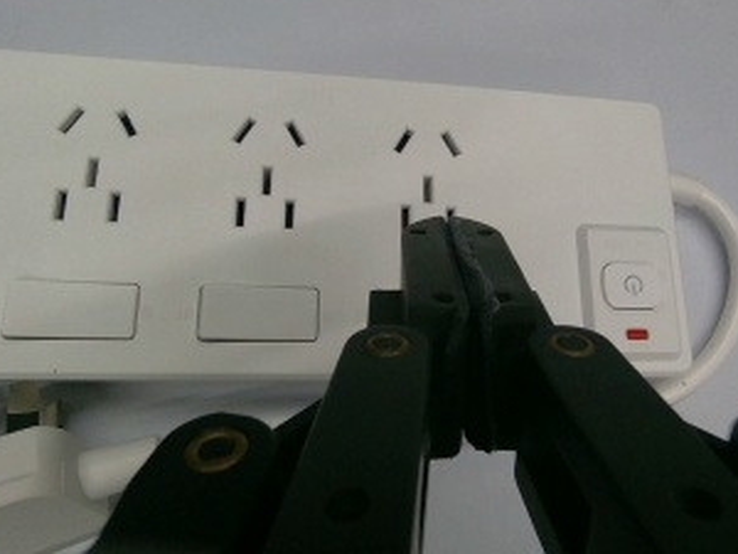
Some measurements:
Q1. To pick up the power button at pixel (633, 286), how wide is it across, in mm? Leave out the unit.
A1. 13

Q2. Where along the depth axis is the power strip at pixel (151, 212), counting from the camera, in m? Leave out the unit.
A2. 0.136

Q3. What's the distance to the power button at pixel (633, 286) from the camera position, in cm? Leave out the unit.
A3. 15.1

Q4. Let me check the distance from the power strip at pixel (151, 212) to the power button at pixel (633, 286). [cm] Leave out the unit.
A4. 13.1

